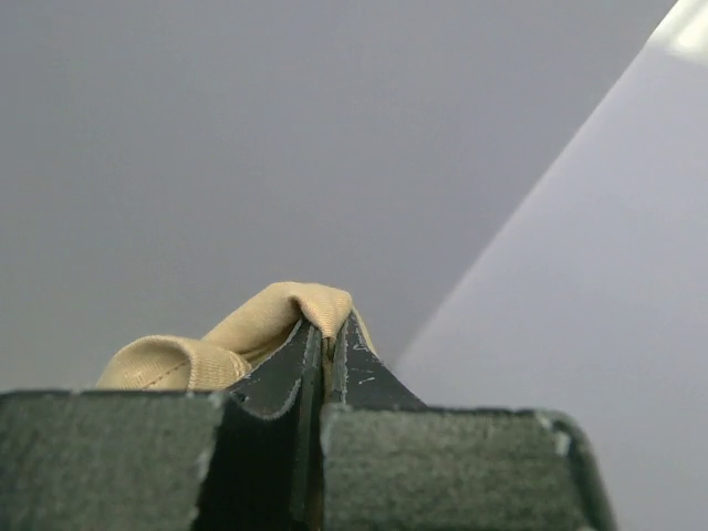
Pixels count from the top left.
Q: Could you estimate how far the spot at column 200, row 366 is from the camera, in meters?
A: 0.161 m or so.
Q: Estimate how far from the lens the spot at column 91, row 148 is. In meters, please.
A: The camera is 0.471 m from the spot at column 91, row 148.
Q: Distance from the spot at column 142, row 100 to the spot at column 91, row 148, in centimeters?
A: Close to 7.8 cm.
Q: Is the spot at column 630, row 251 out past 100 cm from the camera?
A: nope
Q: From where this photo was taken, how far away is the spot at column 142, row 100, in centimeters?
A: Maybe 46.4 cm.
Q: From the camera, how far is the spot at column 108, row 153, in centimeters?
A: 48.2 cm.
